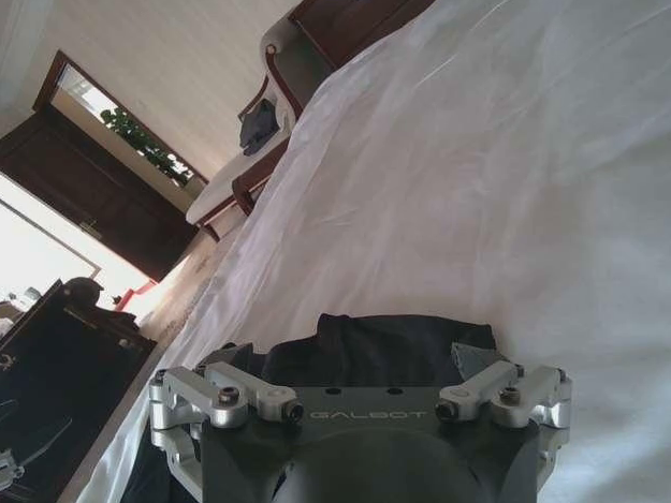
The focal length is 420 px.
Q: Quick one: depth of the point at (336,142), in centimetres? No need to be exact.
A: Roughly 77 cm
Q: Now determine: the point at (622,235) or the point at (207,313), which is farther from the camera?
A: The point at (207,313)
Q: How far from the camera would you say the point at (68,429) is, in centimetres? No need to be exact.
A: Roughly 266 cm
Q: Give me the depth of the point at (511,383). Measure in centimetres. No need to be exact.
A: Roughly 14 cm
Q: Depth reading at the point at (145,363), in centimetres? No need to be exact.
A: Roughly 302 cm
Q: What distance is the point at (235,53) from the camera at, in centimetres? No need to be exact.
A: Roughly 340 cm
